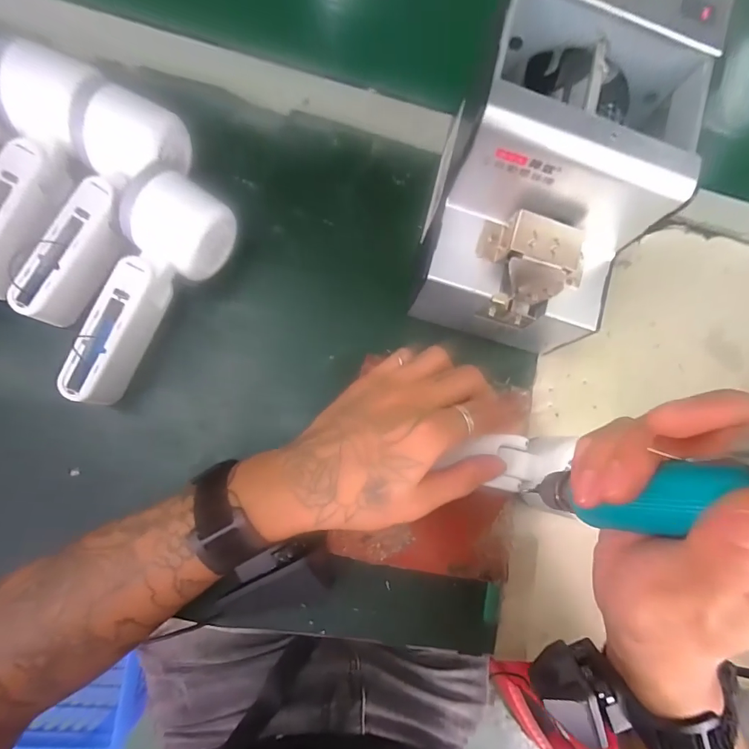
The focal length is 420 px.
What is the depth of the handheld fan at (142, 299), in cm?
28.9
